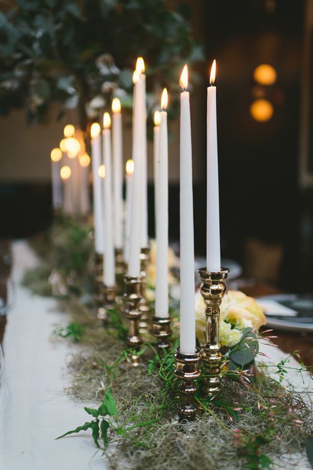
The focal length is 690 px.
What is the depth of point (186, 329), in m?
0.776
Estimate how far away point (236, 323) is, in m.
0.879
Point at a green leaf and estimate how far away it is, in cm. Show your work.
Location: (77, 429)
Edges: (55, 439), (93, 422)
Size in the image = sqrt((93 - 55)^2 + (439 - 422)^2) = 42 px
Real size: about 4.6 cm
Distance = focal length * real size / size in the image = 690 * 4.6 / 42 = 75.6 cm
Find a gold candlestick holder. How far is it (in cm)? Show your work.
Location: (212, 329)
Edges: (210, 397), (213, 271)
Size in the image = sqrt((213 - 210)^2 + (397 - 271)^2) = 126 px
Real size: about 14.6 cm
Distance = focal length * real size / size in the image = 690 * 14.6 / 126 = 80.0 cm
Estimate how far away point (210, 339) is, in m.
0.815
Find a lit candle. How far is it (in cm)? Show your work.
Location: (185, 224)
Edges: (185, 65), (187, 351)
Size in the image = sqrt((187 - 185)^2 + (351 - 65)^2) = 286 px
Real size: about 31.9 cm
Distance = focal length * real size / size in the image = 690 * 31.9 / 286 = 77.0 cm
